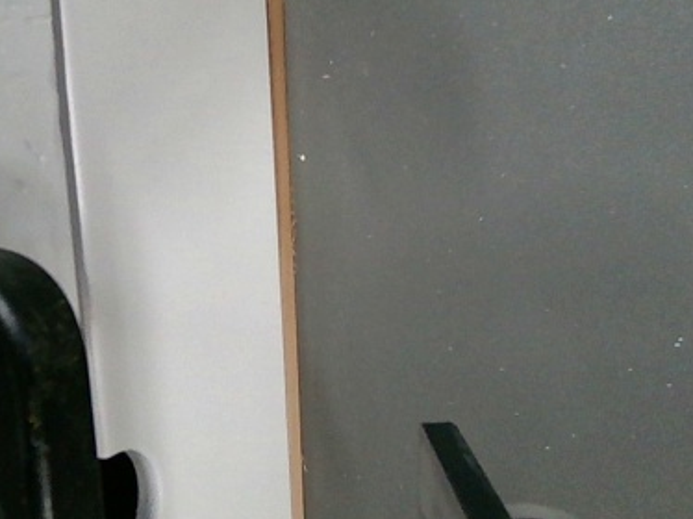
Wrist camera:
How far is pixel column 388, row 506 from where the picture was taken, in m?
0.288 m
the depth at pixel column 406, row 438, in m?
0.278 m
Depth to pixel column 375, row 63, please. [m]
0.246 m
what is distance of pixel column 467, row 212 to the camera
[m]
0.248 m
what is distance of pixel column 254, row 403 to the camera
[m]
0.251 m
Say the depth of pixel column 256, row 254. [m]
0.244 m
